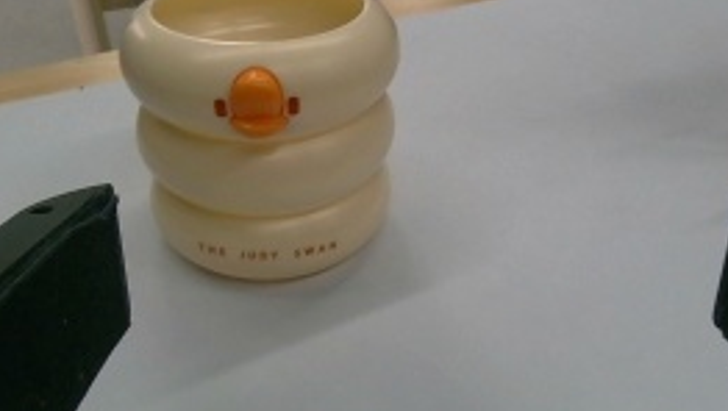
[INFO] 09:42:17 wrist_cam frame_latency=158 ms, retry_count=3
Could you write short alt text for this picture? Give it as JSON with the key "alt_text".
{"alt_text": "A cream-coloured cup with three rounded tiers and an orange beak on a pale surface, with dark gripper fingers at the edges."}
Measure how far the cup at pixel x=257, y=120 and the spot at x=582, y=209 are from each other.
17.2cm
Tell me how far into the scene the spot at x=726, y=395 sits, measured from the camera.
20.7cm
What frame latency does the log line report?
The log line reports a frame latency of 158 ms.
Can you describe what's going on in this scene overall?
A cream, three-tiered cup with a cartoonish orange beak stands on a pale, plain surface. Dark parts that look like gripper fingers come into view at the left and right edges. A light wooden-looking edge runs behind the surface at the top left.
How far does the camera sit from the cup at pixel x=257, y=120?
18.9cm
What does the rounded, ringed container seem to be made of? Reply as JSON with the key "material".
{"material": "smooth, slightly shiny material, probably plastic"}
Depth to the spot at x=582, y=209, please.
28.9cm
